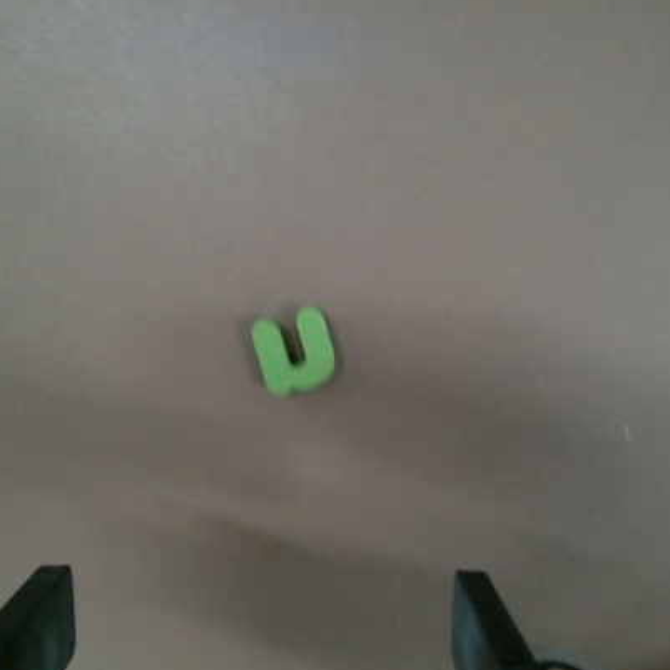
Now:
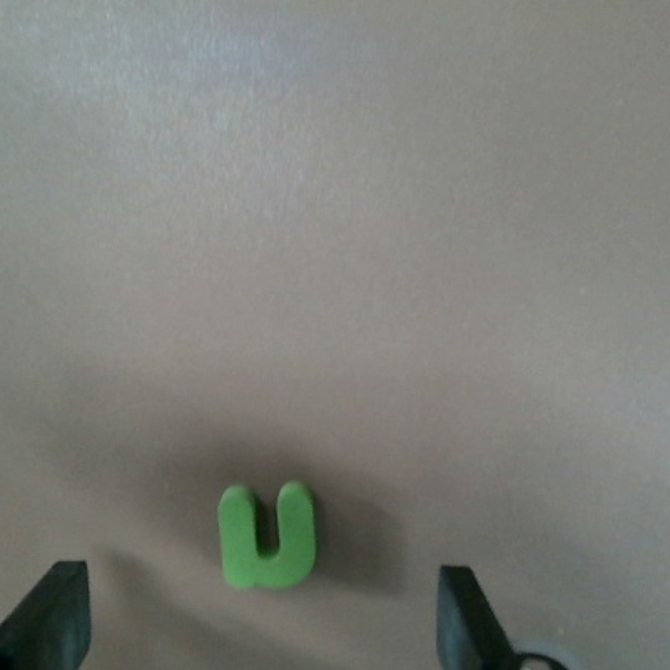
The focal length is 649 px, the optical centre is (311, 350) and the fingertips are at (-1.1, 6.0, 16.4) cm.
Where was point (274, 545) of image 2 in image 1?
[301, 356]
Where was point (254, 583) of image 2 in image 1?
[291, 388]
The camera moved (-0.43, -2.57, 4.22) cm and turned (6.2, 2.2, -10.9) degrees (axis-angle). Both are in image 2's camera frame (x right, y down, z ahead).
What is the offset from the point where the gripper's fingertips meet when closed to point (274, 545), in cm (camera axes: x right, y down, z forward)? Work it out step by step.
Same point in image 1: (301, 356)
Lens distortion: small
Without the rotation = (301, 356) rotated by (-6.2, -2.2, 10.9) degrees = (268, 422)
Parallax in y = 422 − 545 = -123 px
Pixels from centre = 422 − 350 = 72 px
Depth = (focal length × move down − pixels from centre × move ahead) / parallax = (649 × (-2.57) − 72 × 4.22) / (-123) = (-1667.93 − 303.84) / (-123) = -1971.77 / (-123) = 16.0 cm
Right of the camera = (x − centre x) × depth / focal length = (274 − 311) × 16.0 / 649 = -0.9 cm
Down from the camera = (y − centre y) × depth / focal length = (545 − 350) × 16.0 / 649 = 4.8 cm
Offset = (right, down, depth) − fingertips = (-0.9, 4.8, 16.0) − (-1.1, 6.0, 16.4) = (0.2, -1.2, -0.4) cm
Between the fingers? maybe
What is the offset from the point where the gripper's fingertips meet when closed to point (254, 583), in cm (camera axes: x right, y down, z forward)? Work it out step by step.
Same point in image 1: (291, 388)
Lens distortion: small
Without the rotation = (291, 388) rotated by (-6.2, -2.2, 10.9) degrees = (252, 452)
Parallax in y = 452 − 583 = -131 px
Pixels from centre = 452 − 350 = 102 px
Depth = (focal length × move down − pixels from centre × move ahead) / parallax = (649 × (-2.57) − 102 × 4.22) / (-131) = (-1667.93 − 430.44) / (-131) = -2098.37 / (-131) = 16.0 cm
Right of the camera = (x − centre x) × depth / focal length = (254 − 311) × 16.0 / 649 = -1.4 cm
Down from the camera = (y − centre y) × depth / focal length = (583 − 350) × 16.0 / 649 = 5.7 cm
Offset = (right, down, depth) − fingertips = (-1.4, 5.7, 16.0) − (-1.1, 6.0, 16.4) = (-0.3, -0.3, -0.4) cm
Between the fingers? yes
